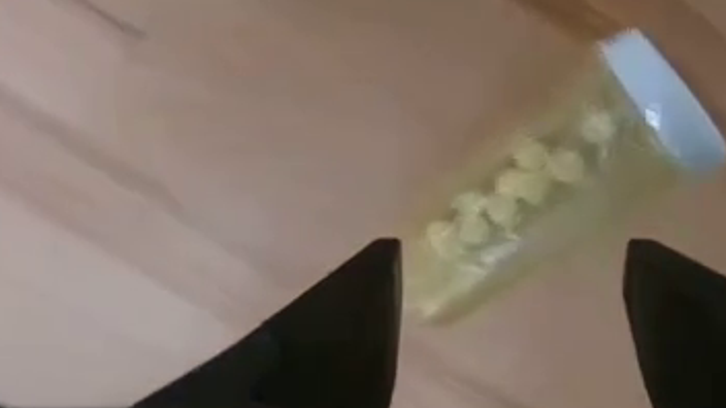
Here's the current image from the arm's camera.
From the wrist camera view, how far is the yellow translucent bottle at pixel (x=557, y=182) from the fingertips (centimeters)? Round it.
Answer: 2 centimeters.
